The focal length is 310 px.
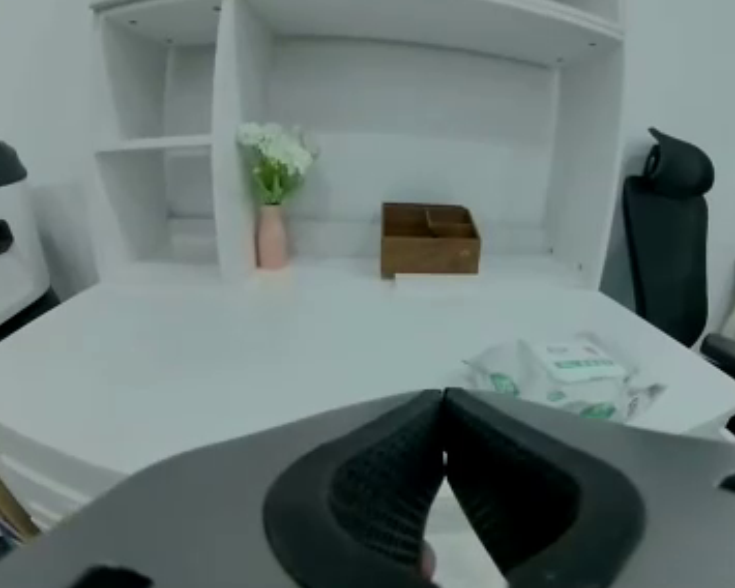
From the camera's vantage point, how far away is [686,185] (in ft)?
1.774

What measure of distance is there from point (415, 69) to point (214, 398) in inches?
27.27

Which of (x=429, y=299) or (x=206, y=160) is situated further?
(x=206, y=160)

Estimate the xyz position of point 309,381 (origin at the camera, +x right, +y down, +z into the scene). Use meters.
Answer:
(-0.061, 0.091, 0.329)

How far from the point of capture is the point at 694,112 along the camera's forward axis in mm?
525

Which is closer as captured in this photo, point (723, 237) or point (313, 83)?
point (313, 83)

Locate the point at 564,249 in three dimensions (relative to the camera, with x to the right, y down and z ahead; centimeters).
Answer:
(45.3, -9.6, 62.4)

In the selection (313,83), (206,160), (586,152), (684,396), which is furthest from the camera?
(206,160)

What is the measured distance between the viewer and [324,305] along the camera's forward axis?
49.6cm

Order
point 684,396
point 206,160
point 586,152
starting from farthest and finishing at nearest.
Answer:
1. point 206,160
2. point 586,152
3. point 684,396

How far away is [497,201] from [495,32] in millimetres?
385

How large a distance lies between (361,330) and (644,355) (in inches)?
15.36

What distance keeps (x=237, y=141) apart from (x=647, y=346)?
0.726 m

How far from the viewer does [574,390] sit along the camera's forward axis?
22.3 cm

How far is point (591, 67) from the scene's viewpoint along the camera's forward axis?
429 millimetres

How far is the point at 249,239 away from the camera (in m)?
0.602

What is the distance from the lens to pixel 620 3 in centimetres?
29.0

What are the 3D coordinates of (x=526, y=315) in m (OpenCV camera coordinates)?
(0.243, 0.039, 0.442)

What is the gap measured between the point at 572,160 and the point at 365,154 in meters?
0.475

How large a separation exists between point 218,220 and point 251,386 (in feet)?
0.975

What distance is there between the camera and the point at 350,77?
587 mm

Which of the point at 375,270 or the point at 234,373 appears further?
the point at 375,270

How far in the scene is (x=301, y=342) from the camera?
0.398 m
